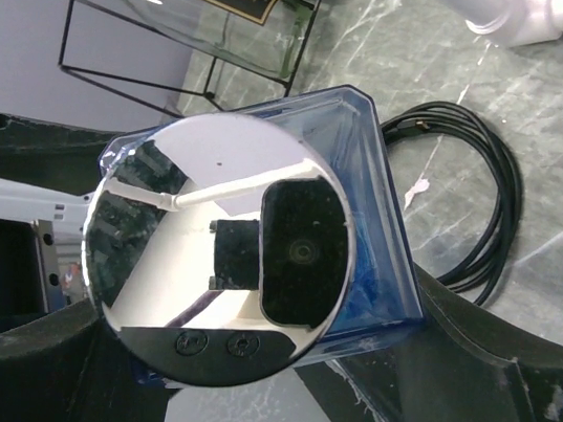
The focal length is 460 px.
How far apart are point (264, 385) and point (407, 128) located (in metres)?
0.35

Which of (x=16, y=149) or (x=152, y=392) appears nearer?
(x=152, y=392)

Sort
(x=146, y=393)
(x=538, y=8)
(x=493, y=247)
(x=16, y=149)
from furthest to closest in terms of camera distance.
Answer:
(x=493, y=247) > (x=538, y=8) > (x=16, y=149) > (x=146, y=393)

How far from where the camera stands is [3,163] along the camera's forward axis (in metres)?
0.18

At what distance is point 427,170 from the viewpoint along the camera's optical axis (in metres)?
0.38

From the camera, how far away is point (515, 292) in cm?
31.7

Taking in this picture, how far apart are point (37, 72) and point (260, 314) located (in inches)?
28.51

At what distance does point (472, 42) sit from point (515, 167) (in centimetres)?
10.9

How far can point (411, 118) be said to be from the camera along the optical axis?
0.38 metres

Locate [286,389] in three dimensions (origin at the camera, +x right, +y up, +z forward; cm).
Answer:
(0.7, -19.9, 51.1)

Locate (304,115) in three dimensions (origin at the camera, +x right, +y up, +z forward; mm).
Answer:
(6, 24, 112)

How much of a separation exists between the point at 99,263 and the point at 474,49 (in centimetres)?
35.1

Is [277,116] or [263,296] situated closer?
[263,296]

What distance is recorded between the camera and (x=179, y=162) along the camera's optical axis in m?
0.09

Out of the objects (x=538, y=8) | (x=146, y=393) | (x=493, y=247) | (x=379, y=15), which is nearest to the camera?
(x=146, y=393)

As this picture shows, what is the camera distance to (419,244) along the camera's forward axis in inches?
15.10

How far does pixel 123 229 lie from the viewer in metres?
0.09

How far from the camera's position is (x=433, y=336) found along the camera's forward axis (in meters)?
0.09

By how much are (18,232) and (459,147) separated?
1.002 ft

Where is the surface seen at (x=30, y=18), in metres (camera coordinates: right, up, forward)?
(-0.345, 0.266, 0.636)

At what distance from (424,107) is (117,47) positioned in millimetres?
535

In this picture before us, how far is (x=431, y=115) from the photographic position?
0.36m

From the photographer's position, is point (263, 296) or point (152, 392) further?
point (152, 392)
